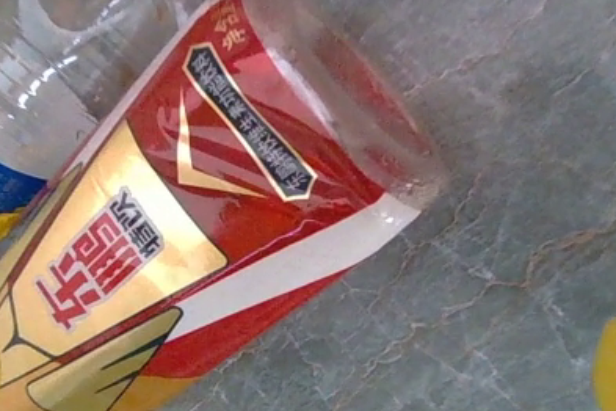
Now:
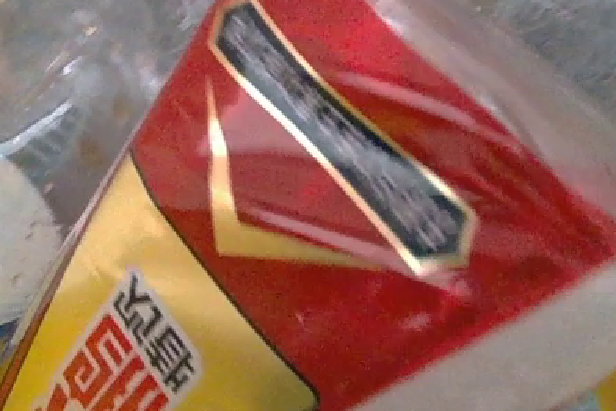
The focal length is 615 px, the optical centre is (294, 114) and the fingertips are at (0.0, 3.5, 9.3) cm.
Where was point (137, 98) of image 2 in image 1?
[174, 10]
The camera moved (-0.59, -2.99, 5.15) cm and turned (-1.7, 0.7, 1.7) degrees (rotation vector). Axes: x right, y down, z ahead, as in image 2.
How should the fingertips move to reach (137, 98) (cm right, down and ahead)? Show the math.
Same point in image 1: (174, 10)
Lens distortion: small
Without the rotation = (174, 10) rotated by (1.7, -0.7, -1.7) degrees = (162, -5)
Parallax in y = -5 - 98 = -103 px
Pixels from centre = -5 - 114 = -119 px
Depth = (focal length * move down - pixels from centre * move ahead) / parallax = (615 * (-2.99) - (-119) * 5.15) / (-103) = (-1838.85 - (-612.85)) / (-103) = -1226 / (-103) = 11.9 cm
Right of the camera = (x - centre x) * depth / focal length = (137 - 294) * 11.9 / 615 = -3.0 cm
Down from the camera = (y - centre y) * depth / focal length = (98 - 114) * 11.9 / 615 = -0.3 cm
Offset = (right, down, depth) - fingertips = (-3.0, -0.3, 11.9) - (0.0, 3.5, 9.3) = (-3.0, -3.8, 2.6) cm
Between the fingers? no
